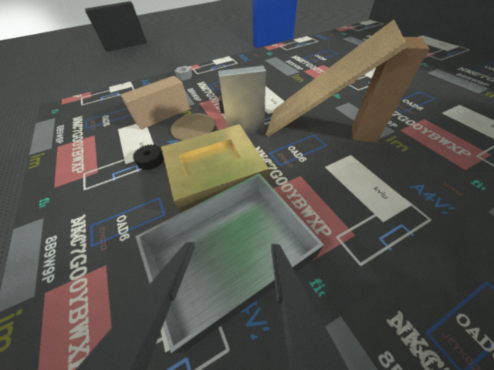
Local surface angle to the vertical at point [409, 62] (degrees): 0 degrees
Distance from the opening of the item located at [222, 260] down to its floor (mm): 36 mm
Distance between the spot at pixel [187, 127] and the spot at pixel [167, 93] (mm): 81 mm
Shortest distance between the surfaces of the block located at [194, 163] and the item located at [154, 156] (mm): 10 mm
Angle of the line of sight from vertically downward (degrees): 38 degrees
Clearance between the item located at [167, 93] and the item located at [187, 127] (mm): 22 mm
